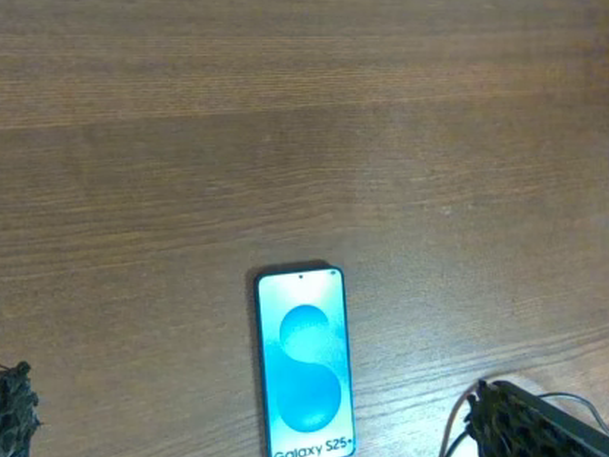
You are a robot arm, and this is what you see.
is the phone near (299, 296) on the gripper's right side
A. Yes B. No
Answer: A
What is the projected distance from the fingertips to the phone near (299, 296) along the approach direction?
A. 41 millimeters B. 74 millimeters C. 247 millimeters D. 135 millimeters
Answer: C
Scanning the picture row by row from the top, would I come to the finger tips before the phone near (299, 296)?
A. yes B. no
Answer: B
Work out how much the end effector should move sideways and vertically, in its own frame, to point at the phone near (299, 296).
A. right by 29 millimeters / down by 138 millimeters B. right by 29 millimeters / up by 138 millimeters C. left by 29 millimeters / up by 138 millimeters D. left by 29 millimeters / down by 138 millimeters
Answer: A
